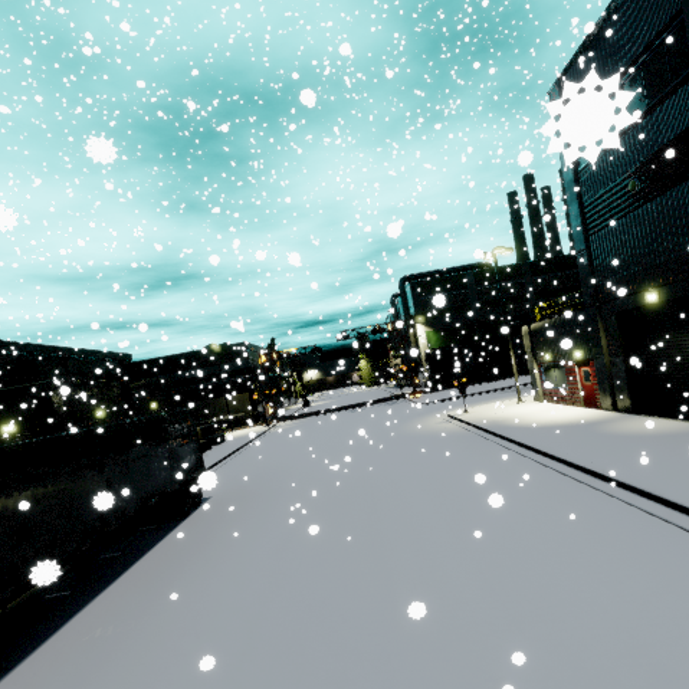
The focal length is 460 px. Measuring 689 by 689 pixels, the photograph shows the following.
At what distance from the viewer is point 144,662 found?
744cm

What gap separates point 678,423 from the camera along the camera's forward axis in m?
15.1

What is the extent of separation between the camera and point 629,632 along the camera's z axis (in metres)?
5.47

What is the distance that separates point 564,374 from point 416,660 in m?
22.0

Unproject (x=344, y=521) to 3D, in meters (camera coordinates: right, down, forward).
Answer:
(0.03, 5.11, 12.72)

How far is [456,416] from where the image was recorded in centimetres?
2839

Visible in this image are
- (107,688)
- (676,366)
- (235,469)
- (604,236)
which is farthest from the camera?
(235,469)

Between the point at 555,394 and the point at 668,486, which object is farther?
the point at 555,394

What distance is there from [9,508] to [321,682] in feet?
23.2

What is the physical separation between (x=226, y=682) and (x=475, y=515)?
6847 millimetres

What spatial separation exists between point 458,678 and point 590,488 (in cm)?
774

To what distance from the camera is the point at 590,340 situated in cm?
2084

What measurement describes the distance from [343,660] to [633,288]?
57.2 feet

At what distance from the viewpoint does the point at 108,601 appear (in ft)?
34.2

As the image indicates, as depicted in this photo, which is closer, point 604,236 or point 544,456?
point 544,456

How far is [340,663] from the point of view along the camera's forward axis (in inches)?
245

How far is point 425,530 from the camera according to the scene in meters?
10.7

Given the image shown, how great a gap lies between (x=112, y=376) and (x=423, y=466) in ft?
138

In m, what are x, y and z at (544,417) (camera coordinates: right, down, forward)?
(9.89, 3.71, 21.68)

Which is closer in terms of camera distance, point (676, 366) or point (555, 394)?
point (676, 366)

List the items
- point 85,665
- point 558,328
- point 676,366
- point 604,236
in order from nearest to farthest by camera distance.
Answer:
point 85,665 < point 676,366 < point 604,236 < point 558,328

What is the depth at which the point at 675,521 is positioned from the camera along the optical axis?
8.18 m

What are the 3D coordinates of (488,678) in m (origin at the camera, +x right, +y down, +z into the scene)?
(1.80, 4.18, 5.23)
